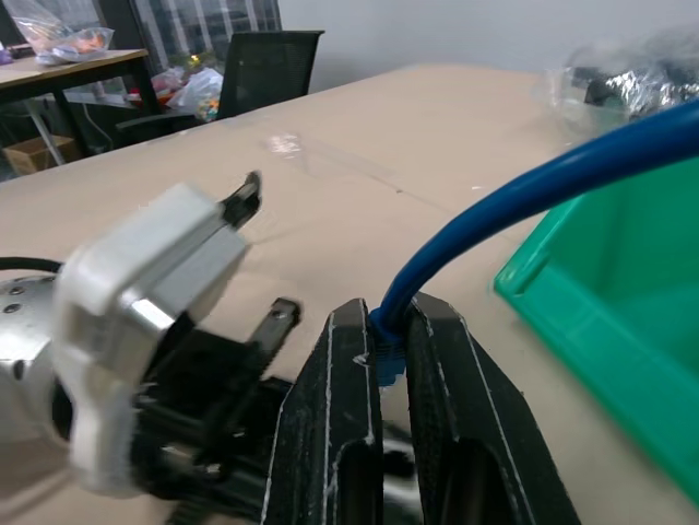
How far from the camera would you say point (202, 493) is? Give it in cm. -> Around 13.9cm.
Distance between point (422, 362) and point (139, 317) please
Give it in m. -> approx 0.065m
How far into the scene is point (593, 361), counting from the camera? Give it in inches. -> Depth: 6.0in.
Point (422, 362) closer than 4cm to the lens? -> No.
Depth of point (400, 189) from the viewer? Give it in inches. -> 14.3in or so.
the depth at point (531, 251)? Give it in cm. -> Close to 17.9cm.
